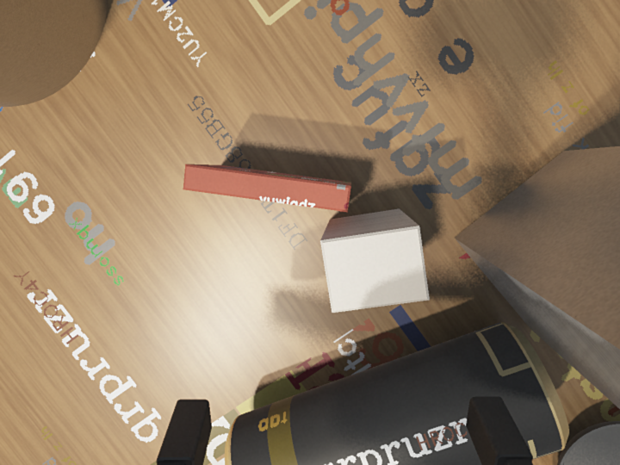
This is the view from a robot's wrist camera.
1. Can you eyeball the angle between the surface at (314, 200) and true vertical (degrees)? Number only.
90
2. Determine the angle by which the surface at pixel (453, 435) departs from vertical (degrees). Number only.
79
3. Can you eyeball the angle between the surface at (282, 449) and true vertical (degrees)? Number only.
49
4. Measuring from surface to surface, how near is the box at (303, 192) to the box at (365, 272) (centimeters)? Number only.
0.6
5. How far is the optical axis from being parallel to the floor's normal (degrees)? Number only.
9
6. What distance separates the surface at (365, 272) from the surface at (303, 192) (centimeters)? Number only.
3.9
